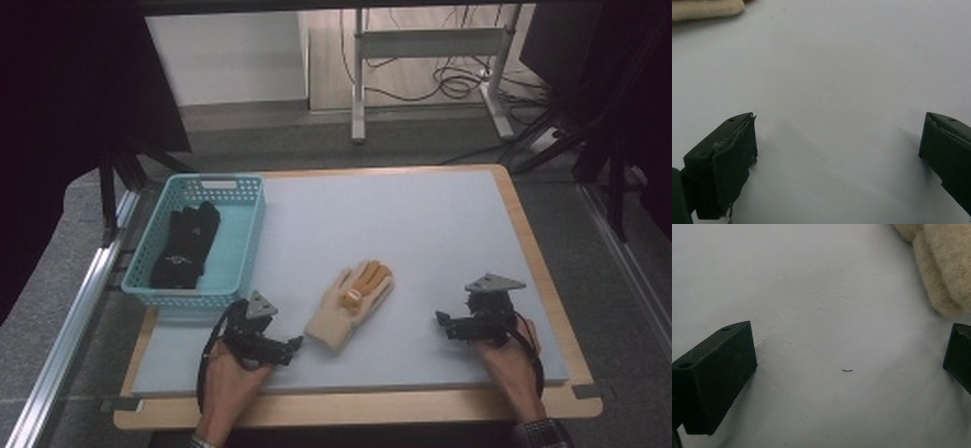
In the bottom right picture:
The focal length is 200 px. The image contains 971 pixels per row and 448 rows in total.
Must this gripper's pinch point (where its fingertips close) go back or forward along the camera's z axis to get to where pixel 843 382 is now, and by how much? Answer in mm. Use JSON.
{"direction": "back", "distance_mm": 17}

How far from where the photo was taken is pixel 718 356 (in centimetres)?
6.8

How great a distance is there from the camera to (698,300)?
0.117 m

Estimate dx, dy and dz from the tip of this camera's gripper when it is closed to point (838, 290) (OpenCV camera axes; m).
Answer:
(-0.009, -0.028, 0.004)

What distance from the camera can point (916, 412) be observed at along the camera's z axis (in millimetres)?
86

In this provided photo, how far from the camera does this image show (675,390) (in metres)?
0.060

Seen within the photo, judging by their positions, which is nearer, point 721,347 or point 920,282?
point 721,347

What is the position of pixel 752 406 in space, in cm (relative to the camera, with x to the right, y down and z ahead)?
(-3.0, 3.1, 9.2)

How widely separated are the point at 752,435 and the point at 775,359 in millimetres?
34

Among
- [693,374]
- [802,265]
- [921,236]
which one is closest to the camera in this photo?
[693,374]

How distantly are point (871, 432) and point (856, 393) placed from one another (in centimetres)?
1.7

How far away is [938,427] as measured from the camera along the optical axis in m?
0.082

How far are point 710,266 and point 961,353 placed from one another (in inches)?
5.51

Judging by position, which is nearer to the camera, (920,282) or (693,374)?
(693,374)

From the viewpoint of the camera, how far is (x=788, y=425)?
0.286 feet

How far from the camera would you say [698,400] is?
6.1 centimetres

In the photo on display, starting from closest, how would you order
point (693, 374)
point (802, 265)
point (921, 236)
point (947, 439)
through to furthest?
point (693, 374), point (947, 439), point (921, 236), point (802, 265)

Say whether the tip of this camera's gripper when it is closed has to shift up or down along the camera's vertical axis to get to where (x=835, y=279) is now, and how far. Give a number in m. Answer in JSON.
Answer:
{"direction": "up", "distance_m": 0.035}

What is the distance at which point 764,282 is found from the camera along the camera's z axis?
0.120 metres

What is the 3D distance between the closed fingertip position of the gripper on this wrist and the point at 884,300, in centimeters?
2.8

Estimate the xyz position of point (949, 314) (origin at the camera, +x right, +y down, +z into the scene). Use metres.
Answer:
(0.063, -0.011, 0.095)

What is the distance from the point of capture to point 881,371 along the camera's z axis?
0.309 ft

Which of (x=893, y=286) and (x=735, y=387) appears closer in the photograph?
(x=735, y=387)

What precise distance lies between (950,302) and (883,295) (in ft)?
0.114

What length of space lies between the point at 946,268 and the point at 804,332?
7.2 cm

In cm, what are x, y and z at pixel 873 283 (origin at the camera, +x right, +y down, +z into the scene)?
(3.0, -3.1, 11.6)

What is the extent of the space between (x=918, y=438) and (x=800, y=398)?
5.3 centimetres
